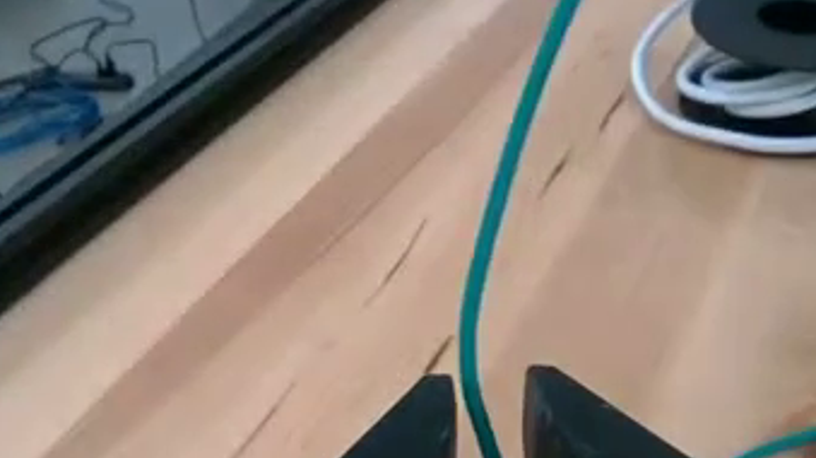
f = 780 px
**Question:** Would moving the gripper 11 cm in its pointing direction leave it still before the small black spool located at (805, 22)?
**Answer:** Yes.

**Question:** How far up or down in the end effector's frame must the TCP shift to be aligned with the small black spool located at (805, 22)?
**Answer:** Up 4.6 cm.

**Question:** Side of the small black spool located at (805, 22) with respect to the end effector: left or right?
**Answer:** Right.

